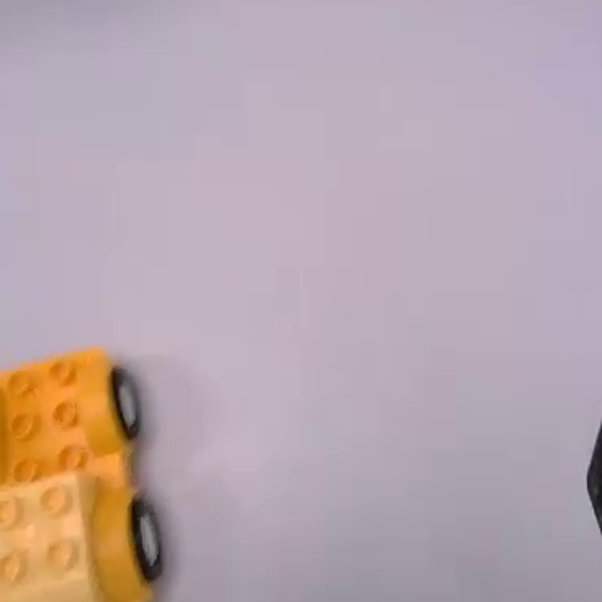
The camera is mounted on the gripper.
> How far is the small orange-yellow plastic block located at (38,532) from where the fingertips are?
14.0 cm
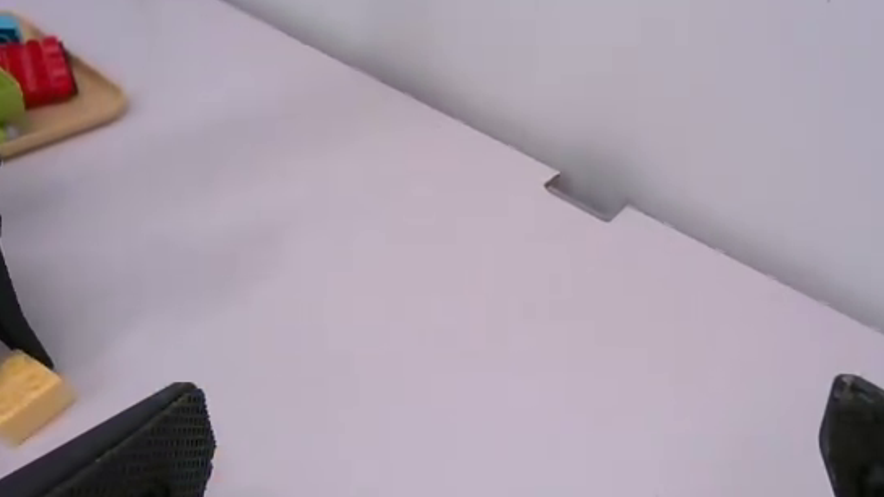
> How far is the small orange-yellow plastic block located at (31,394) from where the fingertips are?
33.2 cm
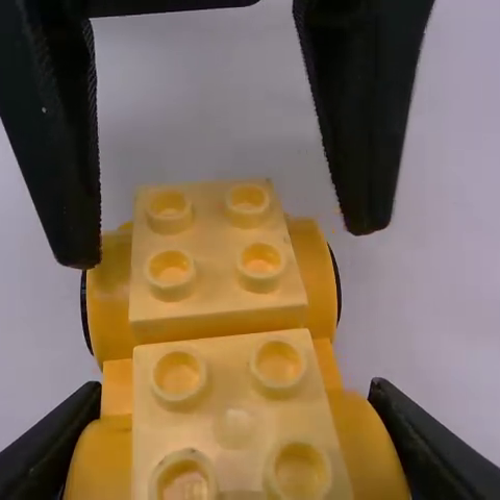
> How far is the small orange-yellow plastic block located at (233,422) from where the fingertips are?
3.4 cm
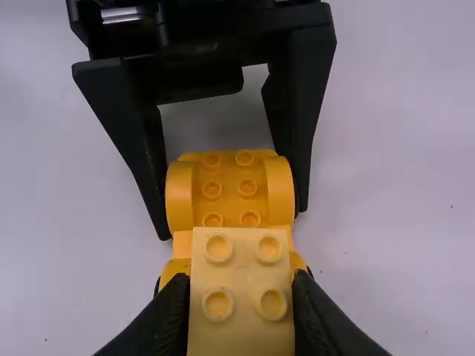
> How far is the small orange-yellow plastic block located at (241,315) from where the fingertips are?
1.5 cm
